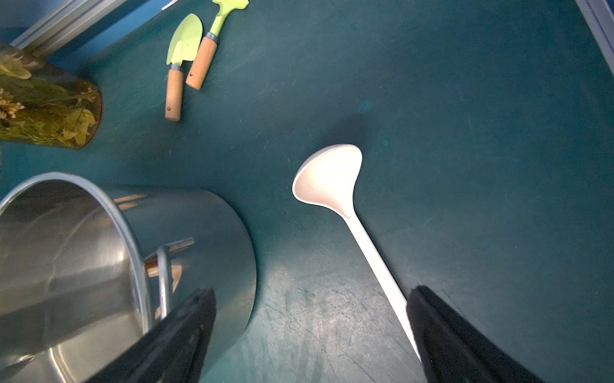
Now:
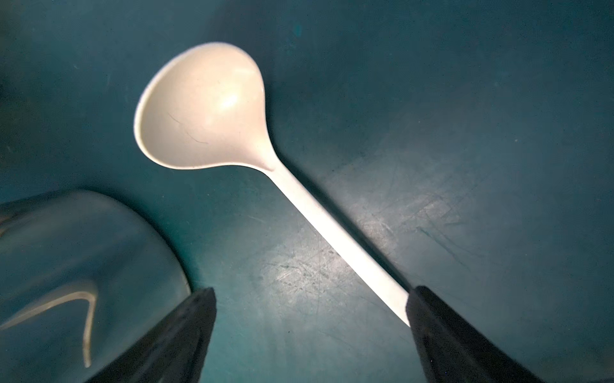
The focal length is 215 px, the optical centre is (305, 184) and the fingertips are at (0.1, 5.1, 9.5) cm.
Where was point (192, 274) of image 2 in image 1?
[261, 275]
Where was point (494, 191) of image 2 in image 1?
[499, 278]
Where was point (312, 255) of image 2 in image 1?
[358, 288]
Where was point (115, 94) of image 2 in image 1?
[258, 142]
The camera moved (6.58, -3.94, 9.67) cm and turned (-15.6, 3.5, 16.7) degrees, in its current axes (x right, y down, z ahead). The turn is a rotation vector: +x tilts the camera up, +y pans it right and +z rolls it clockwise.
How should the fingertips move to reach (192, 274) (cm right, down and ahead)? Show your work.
In image 1: (261, 275)
Lens distortion: small
Corrected for the turn = (261, 275) rotated by (15.6, -3.5, -16.7) degrees = (269, 223)
Shift in x = 269 - 192 = 77 px
Pixels from centre = 269 - 305 = -36 px
Depth = (focal length × move right - pixels from centre × move ahead) / shift = (215 × 6.58 - (-36) × 9.67) / 77 = (1414.7 - (-348.12)) / 77 = 1762.82 / 77 = 22.9 cm
Right of the camera ≈ -12.1 cm
Down from the camera ≈ 8.9 cm
From the fingertips = (right, down, depth) - fingertips = (-12.1, 8.9, 22.9) - (0.1, 5.1, 9.5) = (-12.2, 3.8, 13.4) cm
Is that point where the fingertips would close? no
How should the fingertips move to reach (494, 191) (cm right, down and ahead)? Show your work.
In image 1: (499, 278)
Lens distortion: small, but non-square pixels can throw off triangulation
Depth ≈ 16.2 cm
Right of the camera = (x - centre x) × depth / focal length = (494 - 305) × 16.2 / 215 = 14.2 cm
Down from the camera = (y - centre y) × depth / focal length = (191 - 184) × 16.2 / 215 = 0.5 cm
From the fingertips = (right, down, depth) - fingertips = (14.2, 0.5, 16.2) - (0.1, 5.1, 9.5) = (14.1, -4.6, 6.7) cm
Is that point where the fingertips would close? no
